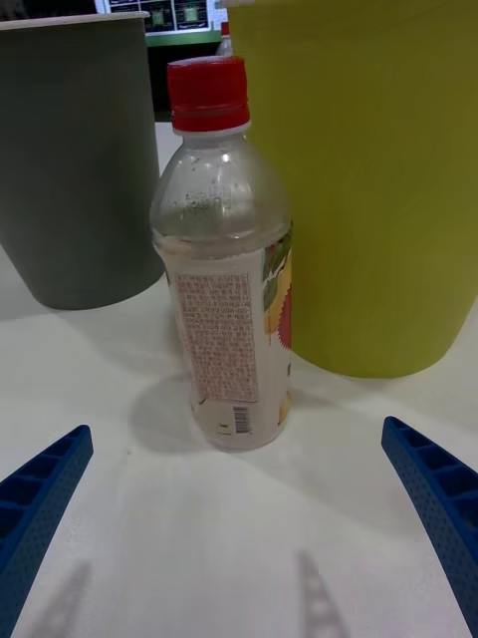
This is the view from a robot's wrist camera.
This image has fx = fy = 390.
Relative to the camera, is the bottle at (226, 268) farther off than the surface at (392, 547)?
No
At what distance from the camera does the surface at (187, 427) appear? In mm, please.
268mm
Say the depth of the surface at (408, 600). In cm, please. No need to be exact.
18cm
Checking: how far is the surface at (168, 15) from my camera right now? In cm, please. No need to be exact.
319cm
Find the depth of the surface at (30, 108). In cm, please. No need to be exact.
26cm
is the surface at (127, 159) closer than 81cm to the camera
Yes
